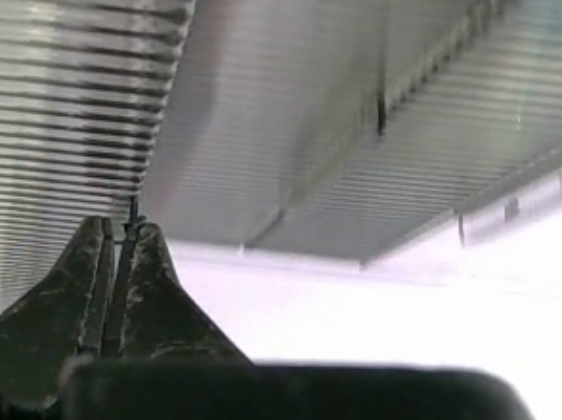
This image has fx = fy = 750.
Distance from pixel (343, 128) to pixel (209, 104)? (in centimeters)

That's roughly 3.4 centimeters.

Tell me how far into the scene pixel (121, 386) sits, measured from the camera. (in centimeters)

Approximately 3.3 centimeters.

Can you tell how far pixel (215, 155) is from the camera? (in centimeters)

It's 20.6 centimeters away.

Is pixel (343, 128) more remote from the camera than pixel (14, 338)? Reply YES or NO.

YES

